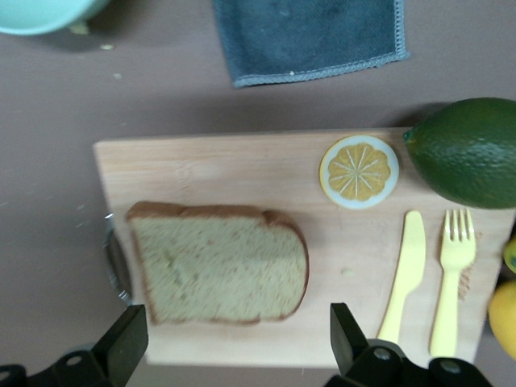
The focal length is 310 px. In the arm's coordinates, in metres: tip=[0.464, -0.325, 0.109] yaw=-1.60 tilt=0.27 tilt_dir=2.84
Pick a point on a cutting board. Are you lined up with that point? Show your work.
Cutting board: pixel (269, 169)
Where the gripper would land: (252, 230)
Gap right in the picture ≈ 0.013 m
Gap up in the picture ≈ 0.044 m
Picture right, in the arm's axes = (cos(yaw), sin(yaw)) = (cos(-1.60), sin(-1.60)) = (-0.029, -1.000)
Picture up, in the arm's axes = (-sin(yaw), cos(yaw)) = (1.000, -0.029)
Move = gap right × picture right + gap up × picture up = 0.013 × (-0.029, -1.000) + 0.044 × (1.000, -0.029) = (0.044, -0.014) m
New position = tip + move = (0.464, -0.325) + (0.044, -0.014) = (0.508, -0.339) m
Distance to move = √(0.044² + (-0.014)²) = 0.046 m
Lined up (within 0.02 m)? 0.046 ≥ 0.02, so no
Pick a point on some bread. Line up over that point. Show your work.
Bread: pixel (221, 264)
Where the gripper would land: (252, 230)
Gap right in the picture ≈ -0.027 m
Gap up in the picture ≈ -0.033 m
Picture right, in the arm's axes = (cos(yaw), sin(yaw)) = (cos(-1.60), sin(-1.60)) = (-0.029, -1.000)
Picture up, in the arm's axes = (-sin(yaw), cos(yaw)) = (1.000, -0.029)
Move = gap right × picture right + gap up × picture up = -0.027 × (-0.029, -1.000) + (-0.033) × (1.000, -0.029) = (-0.032, 0.028) m
New position = tip + move = (0.464, -0.325) + (-0.032, 0.028) = (0.432, -0.297) m
Distance to move = √((-0.032)² + 0.028²) = 0.043 m
Lined up before moving (within 0.02 m)? 0.043 ≥ 0.02, so no
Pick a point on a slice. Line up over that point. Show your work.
Slice: pixel (359, 171)
Where the gripper would land: (252, 230)
Gap right in the picture ≈ 0.080 m
Gap up in the picture ≈ 0.045 m
Picture right, in the arm's axes = (cos(yaw), sin(yaw)) = (cos(-1.60), sin(-1.60)) = (-0.029, -1.000)
Picture up, in the arm's axes = (-sin(yaw), cos(yaw)) = (1.000, -0.029)
Move = gap right × picture right + gap up × picture up = 0.080 × (-0.029, -1.000) + 0.045 × (1.000, -0.029) = (0.043, -0.081) m
New position = tip + move = (0.464, -0.325) + (0.043, -0.081) = (0.507, -0.406) m
Distance to move = √(0.043² + (-0.081)²) = 0.092 m
Lined up before moving (within 0.02 m)? 0.092 ≥ 0.02, so no
